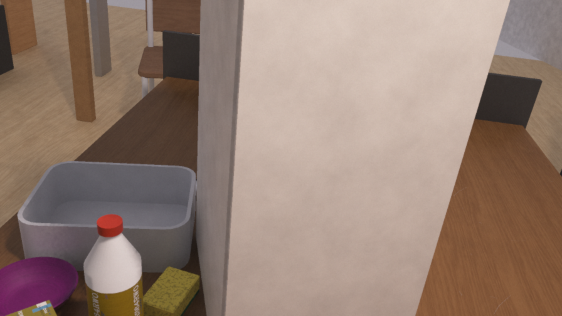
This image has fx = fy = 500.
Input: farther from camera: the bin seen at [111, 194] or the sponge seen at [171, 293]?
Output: bin
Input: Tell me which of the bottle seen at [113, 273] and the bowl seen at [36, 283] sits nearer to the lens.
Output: bottle
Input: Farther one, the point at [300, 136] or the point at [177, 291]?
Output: point at [177, 291]
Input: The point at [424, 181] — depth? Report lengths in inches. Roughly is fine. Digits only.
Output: 22
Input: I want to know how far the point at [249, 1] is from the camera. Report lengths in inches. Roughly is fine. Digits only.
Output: 16
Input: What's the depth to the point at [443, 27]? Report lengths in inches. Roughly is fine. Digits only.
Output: 18
